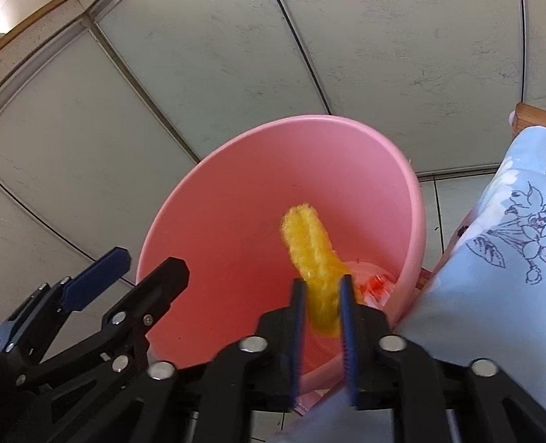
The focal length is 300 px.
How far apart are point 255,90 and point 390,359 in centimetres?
58.3

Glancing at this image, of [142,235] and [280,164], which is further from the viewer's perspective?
[142,235]

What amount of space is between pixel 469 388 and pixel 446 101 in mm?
572

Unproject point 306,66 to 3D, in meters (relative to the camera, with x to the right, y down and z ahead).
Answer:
(0.053, -0.279, 0.494)

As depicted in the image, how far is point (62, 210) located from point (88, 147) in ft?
0.439

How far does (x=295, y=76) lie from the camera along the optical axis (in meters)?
0.519

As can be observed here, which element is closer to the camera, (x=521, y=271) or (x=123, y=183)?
(x=521, y=271)

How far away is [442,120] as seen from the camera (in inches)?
20.20

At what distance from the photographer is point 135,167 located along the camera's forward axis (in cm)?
60.7

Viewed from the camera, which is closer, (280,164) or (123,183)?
(280,164)

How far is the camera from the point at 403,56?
0.428m

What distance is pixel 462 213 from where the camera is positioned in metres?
0.587

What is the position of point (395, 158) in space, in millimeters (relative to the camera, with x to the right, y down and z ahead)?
(76, -39, 176)

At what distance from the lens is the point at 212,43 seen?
1.599 feet

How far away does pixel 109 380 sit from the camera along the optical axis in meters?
0.074

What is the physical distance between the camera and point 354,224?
320 millimetres

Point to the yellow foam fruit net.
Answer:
[312, 256]

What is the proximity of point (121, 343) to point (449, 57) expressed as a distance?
566 mm
